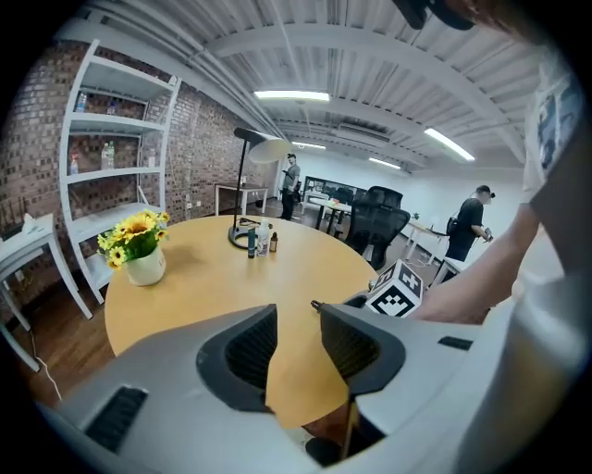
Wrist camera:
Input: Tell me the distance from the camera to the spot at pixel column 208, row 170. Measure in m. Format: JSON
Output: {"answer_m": 2.35}
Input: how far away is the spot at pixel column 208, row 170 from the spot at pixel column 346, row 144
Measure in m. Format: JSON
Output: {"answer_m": 4.75}
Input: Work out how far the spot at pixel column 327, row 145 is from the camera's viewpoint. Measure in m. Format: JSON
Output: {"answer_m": 4.77}
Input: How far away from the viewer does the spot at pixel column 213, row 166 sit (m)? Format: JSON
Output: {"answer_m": 2.44}
